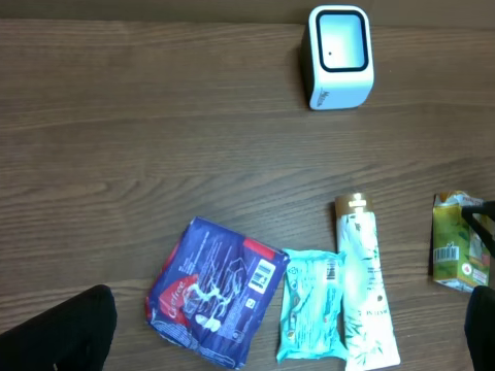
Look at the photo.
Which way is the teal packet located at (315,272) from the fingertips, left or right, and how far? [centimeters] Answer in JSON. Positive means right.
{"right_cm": 3.6}
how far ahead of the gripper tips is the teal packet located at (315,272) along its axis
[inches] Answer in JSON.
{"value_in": 9.7}
